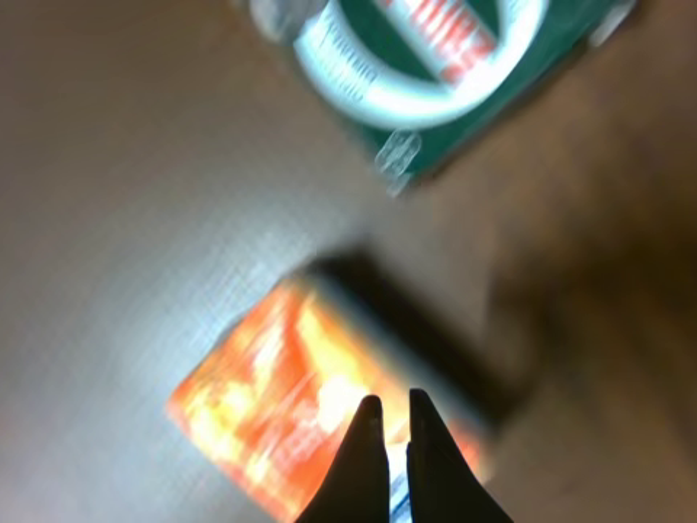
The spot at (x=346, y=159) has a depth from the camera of 139 millimeters.
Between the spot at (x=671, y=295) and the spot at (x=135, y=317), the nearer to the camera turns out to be the spot at (x=671, y=295).
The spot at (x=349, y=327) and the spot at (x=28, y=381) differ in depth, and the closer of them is the spot at (x=349, y=327).
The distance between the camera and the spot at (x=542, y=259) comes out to 129 millimeters.
